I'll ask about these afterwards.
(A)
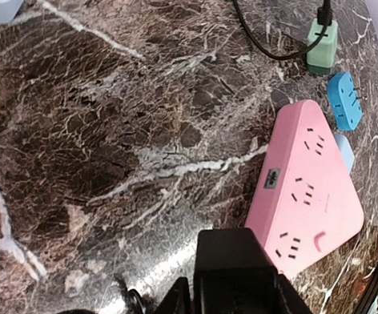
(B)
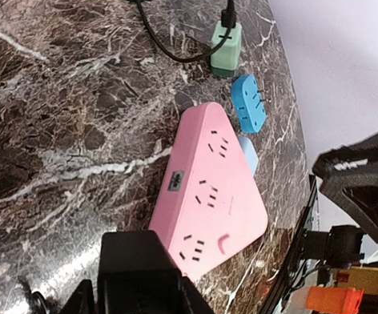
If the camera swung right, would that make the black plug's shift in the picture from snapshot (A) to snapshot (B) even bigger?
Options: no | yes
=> yes
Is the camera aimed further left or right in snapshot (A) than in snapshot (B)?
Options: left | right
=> left
